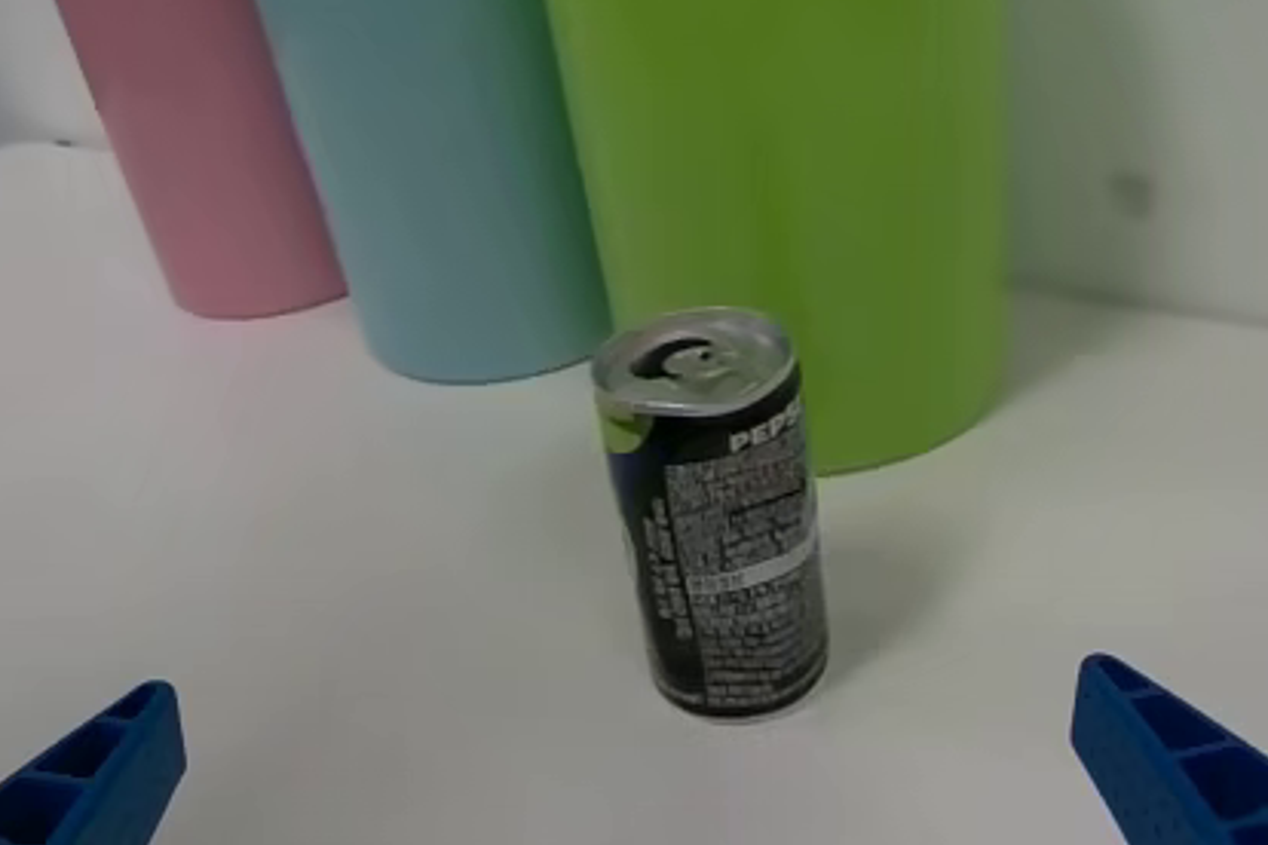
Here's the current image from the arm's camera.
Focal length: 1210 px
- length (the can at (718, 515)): 11 centimetres.
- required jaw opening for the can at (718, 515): 5 centimetres.
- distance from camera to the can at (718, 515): 30 centimetres.
